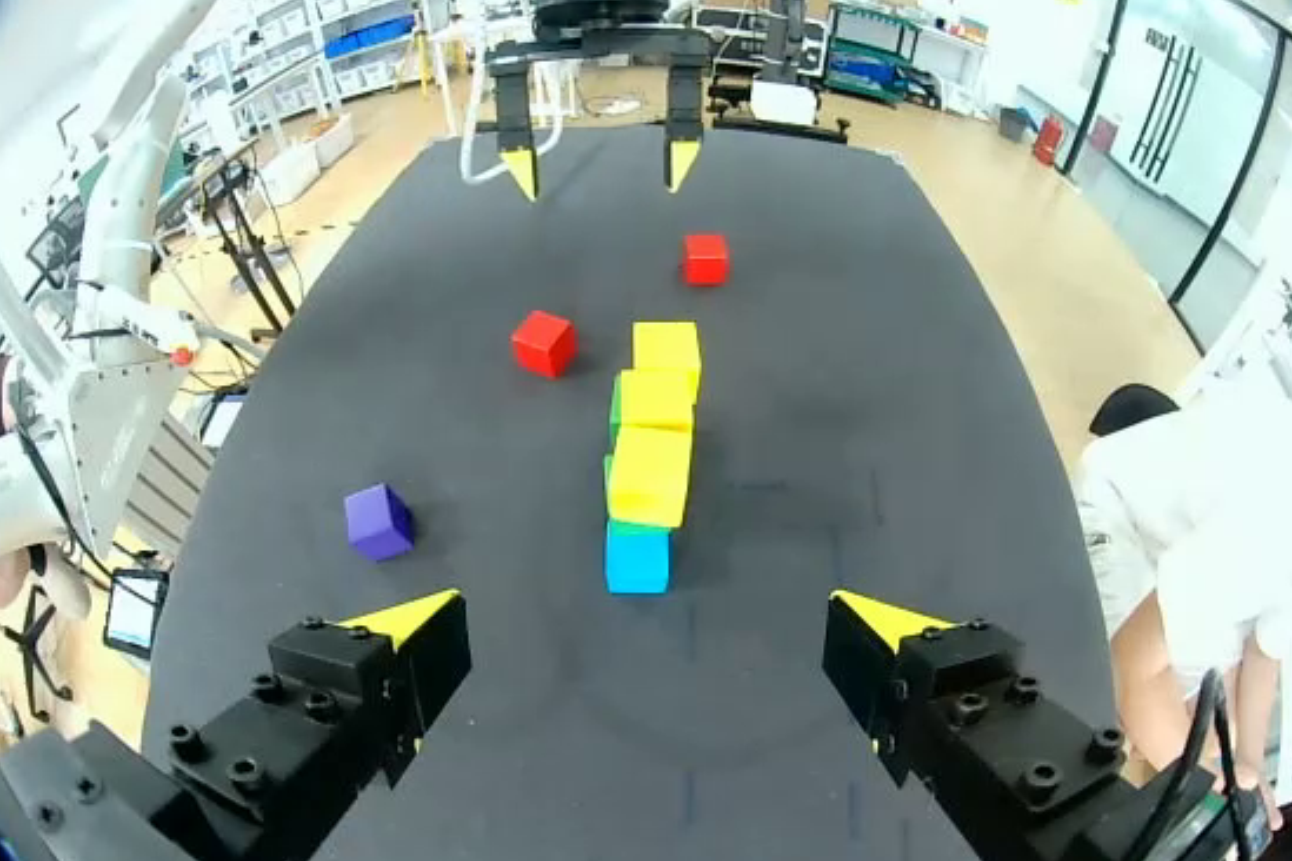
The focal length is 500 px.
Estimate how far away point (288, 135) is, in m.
2.619
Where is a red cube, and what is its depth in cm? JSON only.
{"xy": [547, 337], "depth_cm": 31.6}
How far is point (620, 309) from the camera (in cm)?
37.4
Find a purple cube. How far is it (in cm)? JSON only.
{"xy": [380, 525], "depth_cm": 23.3}
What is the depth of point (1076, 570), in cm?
25.2
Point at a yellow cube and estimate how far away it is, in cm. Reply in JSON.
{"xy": [653, 459], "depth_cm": 19.7}
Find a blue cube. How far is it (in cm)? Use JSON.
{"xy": [636, 546], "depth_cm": 23.5}
